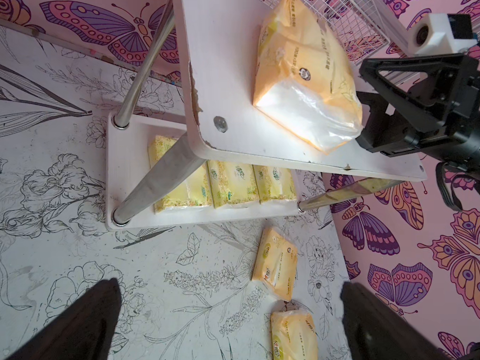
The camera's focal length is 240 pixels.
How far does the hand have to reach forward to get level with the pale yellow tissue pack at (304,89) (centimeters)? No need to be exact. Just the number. 12
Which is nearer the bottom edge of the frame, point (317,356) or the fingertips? point (317,356)
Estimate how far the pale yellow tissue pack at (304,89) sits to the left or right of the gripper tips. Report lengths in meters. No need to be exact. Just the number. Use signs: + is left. -0.06
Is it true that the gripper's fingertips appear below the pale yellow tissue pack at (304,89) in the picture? yes
